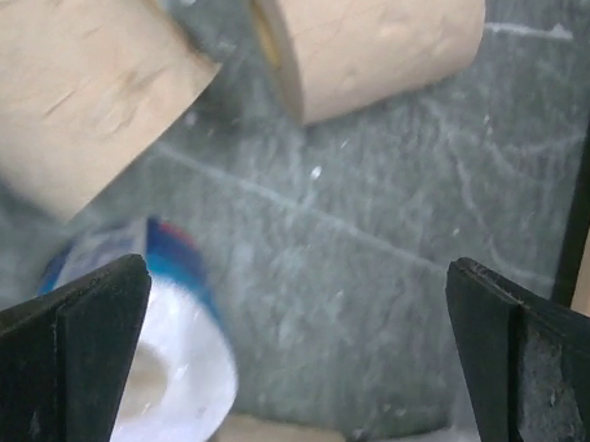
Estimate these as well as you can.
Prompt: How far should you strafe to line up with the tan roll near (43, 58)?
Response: left: 11.1 cm

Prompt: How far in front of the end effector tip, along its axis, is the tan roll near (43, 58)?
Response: about 9.8 cm

